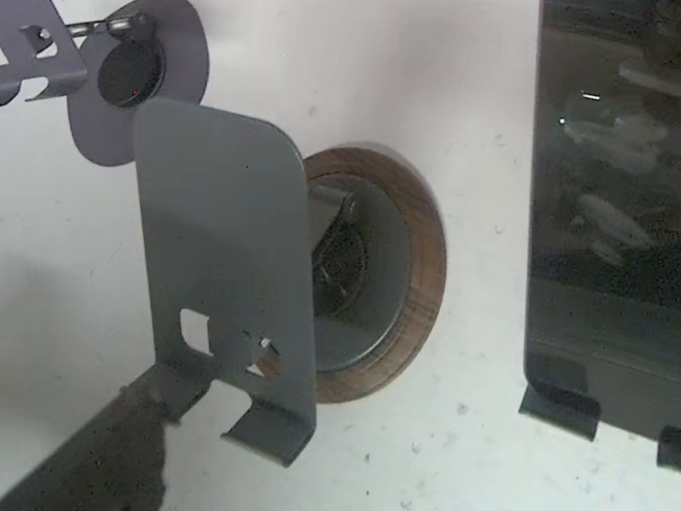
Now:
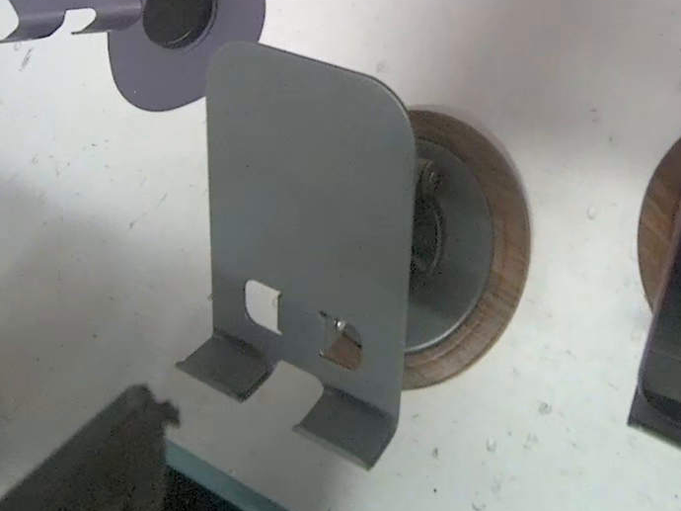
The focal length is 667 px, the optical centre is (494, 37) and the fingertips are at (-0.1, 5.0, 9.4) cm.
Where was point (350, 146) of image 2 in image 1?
[254, 185]
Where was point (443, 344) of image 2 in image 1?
[369, 357]
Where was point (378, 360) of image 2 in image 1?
[293, 369]
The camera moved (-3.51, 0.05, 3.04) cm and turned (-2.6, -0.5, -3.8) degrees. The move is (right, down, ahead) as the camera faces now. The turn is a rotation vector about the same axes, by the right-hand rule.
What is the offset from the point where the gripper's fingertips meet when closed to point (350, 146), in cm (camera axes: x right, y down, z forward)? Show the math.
Match in image 1: (254, 185)
Lens distortion: small
Without the rotation = (254, 185) rotated by (2.6, 0.5, 3.8) degrees = (254, 137)
Disparity in x = 254 - 350 = -96 px
Pixels from centre = 254 - 494 = -240 px
Depth = (focal length * move right - pixels from centre * move ahead) / disparity = (667 * (-3.51) - (-240) * 3.04) / (-96) = (-2341.17 - (-729.6)) / (-96) = -1611.57 / (-96) = 16.8 cm
Right of the camera = (x - centre x) * depth / focal length = (350 - 494) * 16.8 / 667 = -3.6 cm
Down from the camera = (y - centre y) * depth / focal length = (146 - 37) * 16.8 / 667 = 2.7 cm
From the fingertips = (right, down, depth) - fingertips = (-3.6, 2.7, 16.8) - (-0.1, 5.0, 9.4) = (-3.5, -2.3, 7.4) cm
Between the fingers? no
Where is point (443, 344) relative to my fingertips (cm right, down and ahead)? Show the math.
Match in image 1: (369, 357)
Lens distortion: small
Without the rotation = (369, 357) rotated by (2.6, 0.5, 3.8) degrees = (358, 312)
Disparity in x = 358 - 443 = -85 px
Pixels from centre = 358 - 494 = -136 px
Depth = (focal length * move right - pixels from centre * move ahead) / disparity = (667 * (-3.51) - (-136) * 3.04) / (-85) = (-2341.17 - (-413.44)) / (-85) = -1927.73 / (-85) = 22.7 cm
Right of the camera: about -1.7 cm
Down from the camera: about 9.8 cm
From the fingertips = (right, down, depth) - fingertips = (-1.7, 9.8, 22.7) - (-0.1, 5.0, 9.4) = (-1.6, 4.8, 13.3) cm
Between the fingers? no
